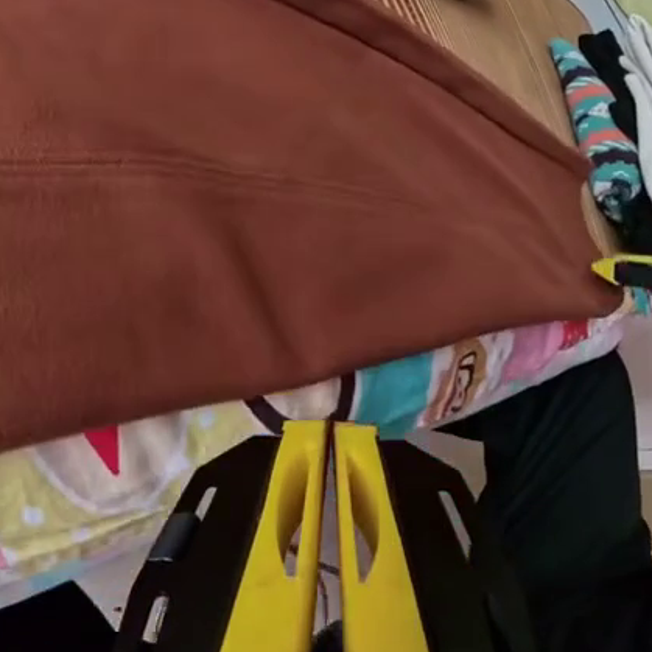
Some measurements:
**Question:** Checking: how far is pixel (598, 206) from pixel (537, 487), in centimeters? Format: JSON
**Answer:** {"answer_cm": 46.6}

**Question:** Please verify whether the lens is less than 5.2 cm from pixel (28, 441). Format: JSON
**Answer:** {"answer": false}

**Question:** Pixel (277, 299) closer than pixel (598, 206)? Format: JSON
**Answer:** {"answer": true}

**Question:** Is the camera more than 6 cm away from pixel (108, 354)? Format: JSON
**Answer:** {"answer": true}

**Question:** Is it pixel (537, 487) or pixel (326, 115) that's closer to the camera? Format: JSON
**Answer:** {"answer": "pixel (326, 115)"}

